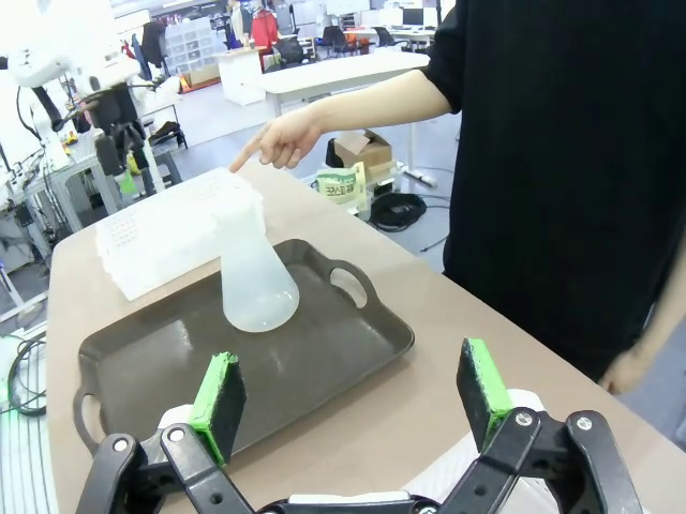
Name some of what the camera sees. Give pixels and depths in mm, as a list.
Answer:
- tray (151, 364): 457 mm
- standing flask (255, 282): 449 mm

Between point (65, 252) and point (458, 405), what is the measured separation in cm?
85.6

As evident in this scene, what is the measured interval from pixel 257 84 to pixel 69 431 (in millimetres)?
1937

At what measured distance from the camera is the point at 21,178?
1766mm

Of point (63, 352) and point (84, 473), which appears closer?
point (84, 473)

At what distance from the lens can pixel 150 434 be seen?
37.4 cm

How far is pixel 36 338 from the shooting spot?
26.98 inches

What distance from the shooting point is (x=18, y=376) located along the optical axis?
604 millimetres

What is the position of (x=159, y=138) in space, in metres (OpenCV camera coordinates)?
(-1.954, -1.359, 3.628)

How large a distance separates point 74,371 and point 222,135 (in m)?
4.13

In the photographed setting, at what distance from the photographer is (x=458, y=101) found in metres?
0.55

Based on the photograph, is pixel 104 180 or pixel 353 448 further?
pixel 104 180

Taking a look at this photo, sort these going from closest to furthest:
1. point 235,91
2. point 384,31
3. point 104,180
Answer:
1. point 104,180
2. point 235,91
3. point 384,31

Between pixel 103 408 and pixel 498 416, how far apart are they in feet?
1.59

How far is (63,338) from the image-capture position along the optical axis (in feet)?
1.68

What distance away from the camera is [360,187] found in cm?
211.4

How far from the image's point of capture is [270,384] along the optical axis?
0.42 metres

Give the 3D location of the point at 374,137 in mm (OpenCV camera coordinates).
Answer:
(190, -815, 2343)
